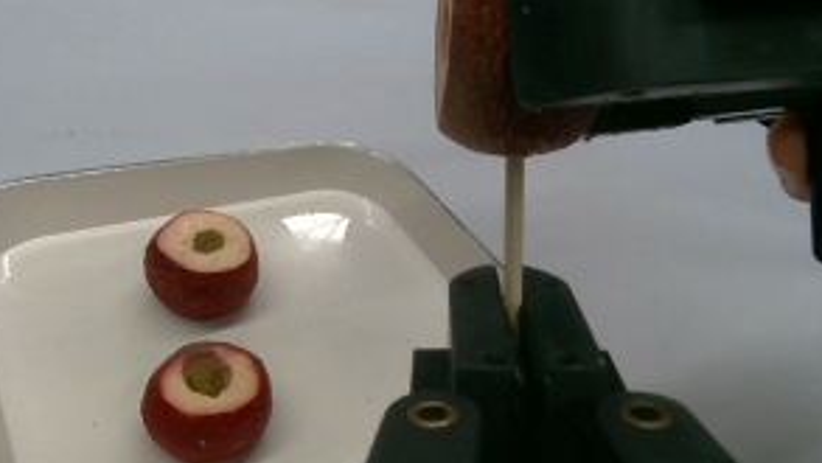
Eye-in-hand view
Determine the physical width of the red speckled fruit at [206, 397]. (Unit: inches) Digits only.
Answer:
1.1
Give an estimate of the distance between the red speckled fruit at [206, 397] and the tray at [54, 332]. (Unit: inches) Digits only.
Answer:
2.2
